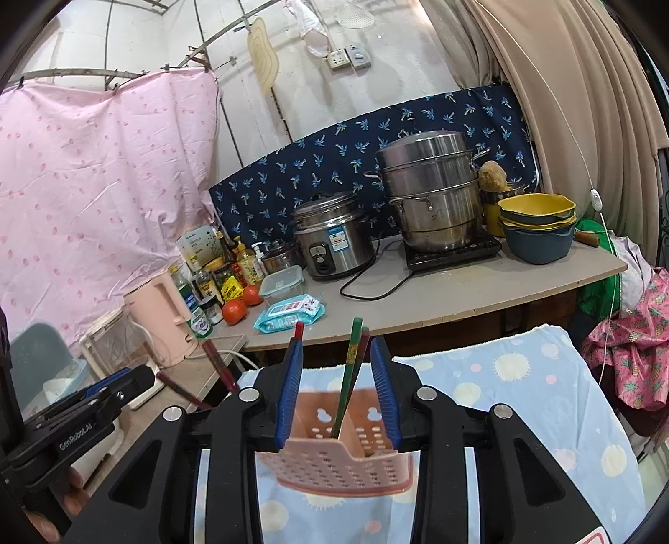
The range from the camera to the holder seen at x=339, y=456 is 8 inches.
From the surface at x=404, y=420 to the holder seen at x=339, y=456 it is 7 inches.
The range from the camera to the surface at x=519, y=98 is 23 inches.
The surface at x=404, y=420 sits 3 inches from the camera.
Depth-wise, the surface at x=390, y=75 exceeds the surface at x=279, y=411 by 31 inches.
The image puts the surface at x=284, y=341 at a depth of 24 inches.
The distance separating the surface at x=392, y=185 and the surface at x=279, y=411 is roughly 27 inches.
